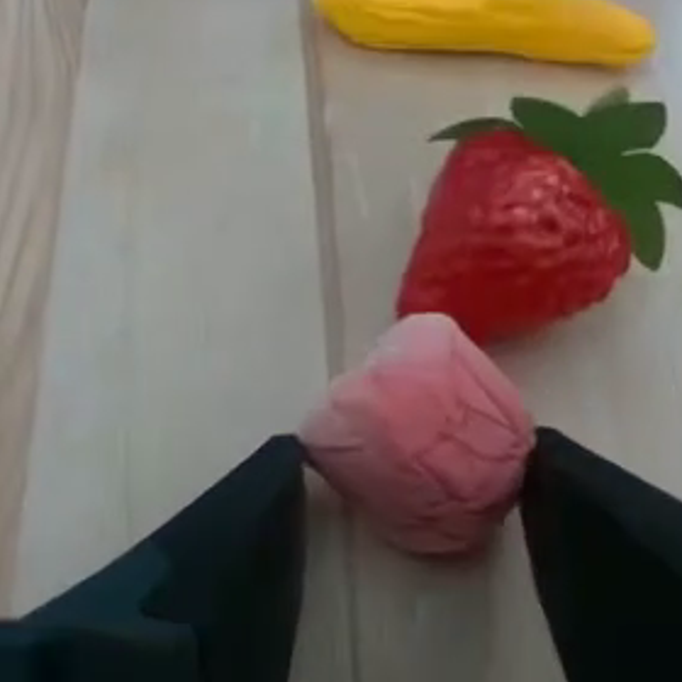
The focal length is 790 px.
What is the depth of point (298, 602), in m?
0.094
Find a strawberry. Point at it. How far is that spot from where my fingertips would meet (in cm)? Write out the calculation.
Where the fingertips would meet: at (409, 467), depth ≈ 11.0 cm
Strawberry: at (541, 220), depth ≈ 10.7 cm
Ahead = object depth − fingertip depth = 10.7 − 11.0 = -0.3 cm
Right of the fingertips ≈ 1.8 cm
Down from the fingertips ≈ -3.4 cm
Distance = √(ahead² + right² + down²) = √((-0.3)² + 1.8² + (-3.4)²) = 3.9 cm
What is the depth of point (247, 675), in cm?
7.0
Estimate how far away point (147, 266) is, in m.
0.130
